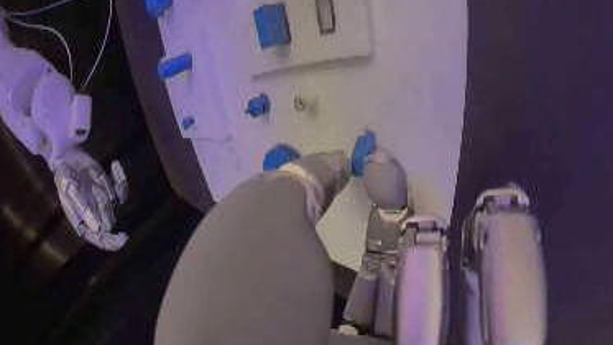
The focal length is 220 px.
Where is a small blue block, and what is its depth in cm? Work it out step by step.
Location: (271, 27)
Edge pixels: (268, 6), (275, 46)
Size in the image = sqrt((275 - 268)^2 + (46 - 6)^2) = 41 px
Real size ≈ 2.3 cm
Depth = focal length * real size / size in the image = 220 * 2.3 / 41 = 12.3 cm
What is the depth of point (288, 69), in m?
0.16
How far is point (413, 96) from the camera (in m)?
0.12
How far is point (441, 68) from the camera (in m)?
0.10
